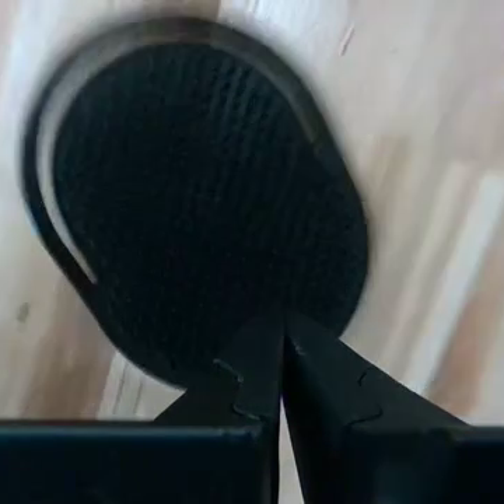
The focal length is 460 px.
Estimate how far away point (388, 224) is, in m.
0.128
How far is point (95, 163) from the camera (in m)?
0.113
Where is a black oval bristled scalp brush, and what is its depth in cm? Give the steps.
Location: (191, 191)
Edges: (55, 258), (329, 134)
Size in the image = √((329 − 55)² + (258 − 134)²) = 301 px
Real size ≈ 7.9 cm
Depth = focal length × real size / size in the image = 460 × 7.9 / 301 = 12.1 cm
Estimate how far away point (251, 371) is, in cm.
7.1
